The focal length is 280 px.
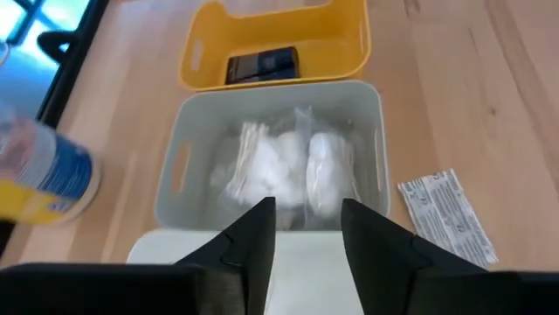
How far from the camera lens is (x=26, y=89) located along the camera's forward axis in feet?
1.522

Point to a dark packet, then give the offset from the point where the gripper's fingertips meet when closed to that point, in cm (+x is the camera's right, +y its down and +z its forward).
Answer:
[260, 65], offset (-3.8, -14.2, 25.6)

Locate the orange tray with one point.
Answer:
[354, 47]

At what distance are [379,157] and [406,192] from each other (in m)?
0.072

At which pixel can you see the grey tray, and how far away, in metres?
(375, 144), 0.252 metres

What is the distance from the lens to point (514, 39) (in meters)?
0.331

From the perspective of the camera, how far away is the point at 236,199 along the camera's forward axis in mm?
268

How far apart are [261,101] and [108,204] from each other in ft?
0.777

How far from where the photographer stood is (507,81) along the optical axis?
31.1 centimetres

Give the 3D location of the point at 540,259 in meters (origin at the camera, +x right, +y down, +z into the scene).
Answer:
(0.220, 0.084, 0.239)

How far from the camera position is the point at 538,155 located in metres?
0.273

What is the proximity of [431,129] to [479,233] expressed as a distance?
0.114 metres

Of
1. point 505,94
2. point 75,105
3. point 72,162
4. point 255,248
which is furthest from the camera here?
point 75,105

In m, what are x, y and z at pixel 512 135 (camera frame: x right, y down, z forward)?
(0.236, -0.026, 0.286)

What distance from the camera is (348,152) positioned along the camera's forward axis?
277 millimetres

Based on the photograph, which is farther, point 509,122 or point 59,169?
point 59,169

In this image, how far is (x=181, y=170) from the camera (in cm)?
30.0

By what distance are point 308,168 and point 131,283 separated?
0.701ft

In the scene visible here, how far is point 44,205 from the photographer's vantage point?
31.1 centimetres

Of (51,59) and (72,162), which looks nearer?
(72,162)
